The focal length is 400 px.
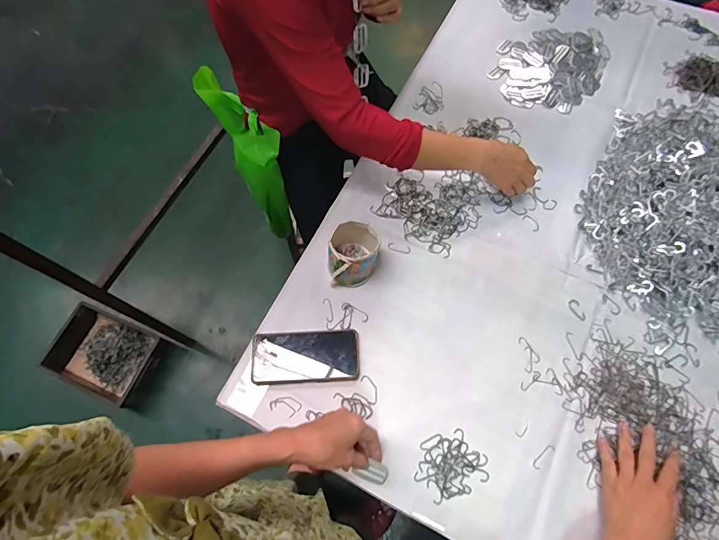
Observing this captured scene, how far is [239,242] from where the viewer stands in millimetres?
1606

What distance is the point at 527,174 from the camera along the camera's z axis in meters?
0.710

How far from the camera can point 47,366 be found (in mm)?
1412

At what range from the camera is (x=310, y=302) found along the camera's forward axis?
686mm

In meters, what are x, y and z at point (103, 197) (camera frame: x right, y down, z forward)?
(-1.142, -0.322, 1.787)

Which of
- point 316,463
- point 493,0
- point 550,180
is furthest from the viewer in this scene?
point 493,0

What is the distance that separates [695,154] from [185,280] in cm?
154.7

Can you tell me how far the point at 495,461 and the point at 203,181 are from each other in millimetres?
1321

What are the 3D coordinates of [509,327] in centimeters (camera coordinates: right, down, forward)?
(24.6, 9.4, 65.9)

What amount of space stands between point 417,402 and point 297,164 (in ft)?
2.477

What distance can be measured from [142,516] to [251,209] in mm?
1436

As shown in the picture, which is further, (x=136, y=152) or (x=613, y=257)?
(x=136, y=152)

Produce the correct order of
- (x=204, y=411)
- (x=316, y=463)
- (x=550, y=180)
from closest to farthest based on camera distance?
(x=316, y=463)
(x=550, y=180)
(x=204, y=411)

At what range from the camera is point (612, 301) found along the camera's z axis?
0.669m

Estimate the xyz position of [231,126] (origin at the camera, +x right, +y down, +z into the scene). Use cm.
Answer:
(-29.3, -32.8, 92.1)

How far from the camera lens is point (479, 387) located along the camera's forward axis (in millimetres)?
625

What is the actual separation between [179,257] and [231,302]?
261mm

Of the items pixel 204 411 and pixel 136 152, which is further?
pixel 136 152

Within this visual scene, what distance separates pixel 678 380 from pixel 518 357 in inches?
9.54

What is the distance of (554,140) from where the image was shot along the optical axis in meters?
0.806

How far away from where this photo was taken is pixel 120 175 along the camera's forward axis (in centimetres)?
182.0

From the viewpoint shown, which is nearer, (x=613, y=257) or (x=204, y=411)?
(x=613, y=257)

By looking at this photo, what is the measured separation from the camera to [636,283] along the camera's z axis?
0.671m
